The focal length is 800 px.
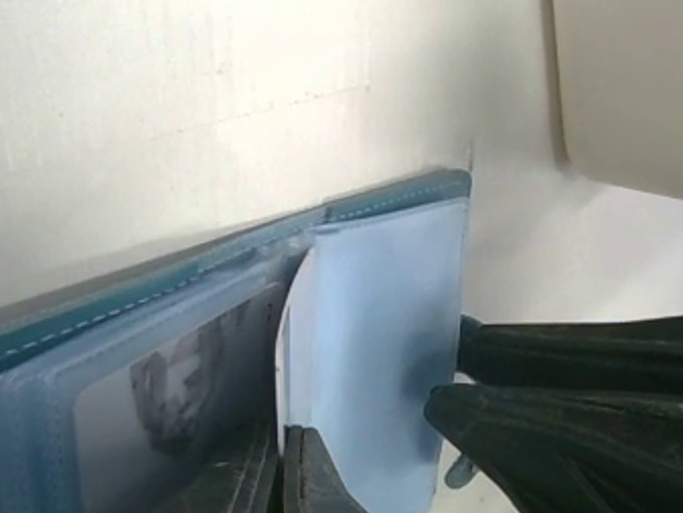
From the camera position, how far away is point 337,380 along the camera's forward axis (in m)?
0.179

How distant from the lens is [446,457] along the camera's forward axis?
0.827ft

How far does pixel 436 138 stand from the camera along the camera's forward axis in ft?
0.658

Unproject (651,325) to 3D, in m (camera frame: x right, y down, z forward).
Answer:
(0.071, 0.016, 0.185)

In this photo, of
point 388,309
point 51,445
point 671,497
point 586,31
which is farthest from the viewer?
point 586,31

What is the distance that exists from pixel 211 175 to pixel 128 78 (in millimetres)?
24

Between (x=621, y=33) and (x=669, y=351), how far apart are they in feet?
0.294

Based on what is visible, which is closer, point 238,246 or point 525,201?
point 238,246

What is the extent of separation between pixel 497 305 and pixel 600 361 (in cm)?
7.4

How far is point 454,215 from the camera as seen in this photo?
7.81 inches

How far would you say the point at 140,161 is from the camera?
0.417ft

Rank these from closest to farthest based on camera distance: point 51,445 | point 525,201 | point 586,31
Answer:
point 51,445
point 586,31
point 525,201

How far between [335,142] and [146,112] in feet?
0.167

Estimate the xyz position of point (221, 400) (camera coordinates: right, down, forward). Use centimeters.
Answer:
(-2.2, 2.6, 14.2)

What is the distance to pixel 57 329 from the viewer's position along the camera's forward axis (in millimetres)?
116

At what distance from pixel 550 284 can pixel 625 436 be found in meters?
0.133

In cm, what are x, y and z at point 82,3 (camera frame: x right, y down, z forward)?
(-3.6, -3.5, 11.3)

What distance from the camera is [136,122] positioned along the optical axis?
12.5 cm

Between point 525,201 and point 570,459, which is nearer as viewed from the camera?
point 570,459

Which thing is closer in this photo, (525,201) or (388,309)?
(388,309)

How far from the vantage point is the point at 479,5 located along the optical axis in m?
0.202

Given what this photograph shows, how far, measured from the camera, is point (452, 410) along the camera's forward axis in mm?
192
